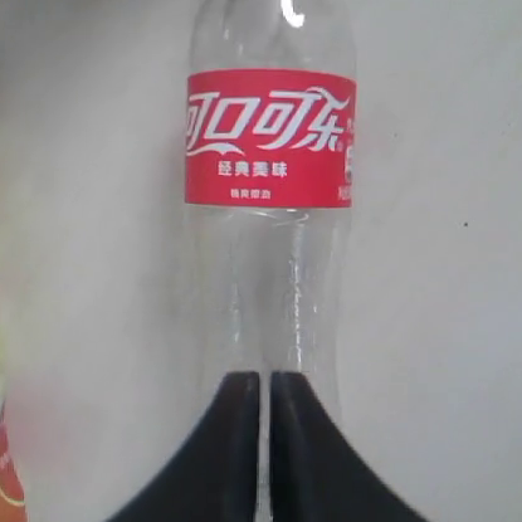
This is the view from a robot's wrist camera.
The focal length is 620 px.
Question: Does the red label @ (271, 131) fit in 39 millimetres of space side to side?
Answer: no

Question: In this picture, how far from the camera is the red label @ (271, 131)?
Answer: 19.9 centimetres

